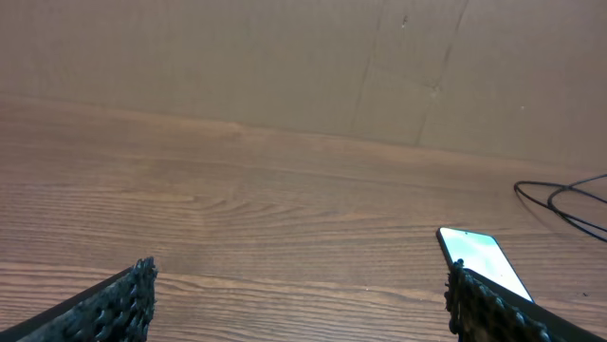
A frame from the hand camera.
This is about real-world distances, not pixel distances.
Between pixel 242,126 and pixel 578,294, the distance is 551 millimetres.
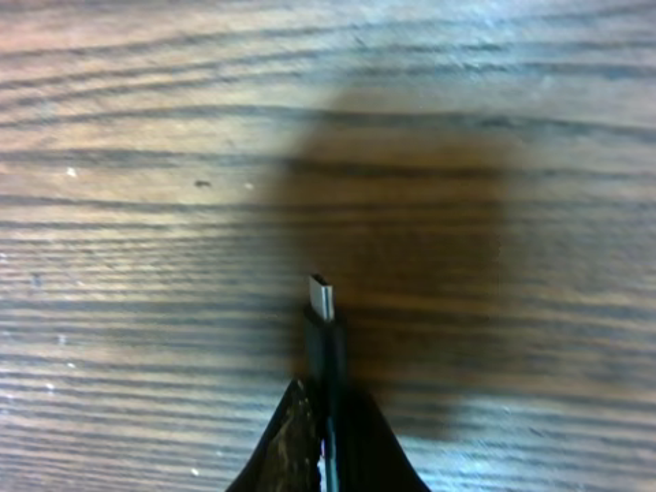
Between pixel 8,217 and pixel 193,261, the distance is 47 millimetres.
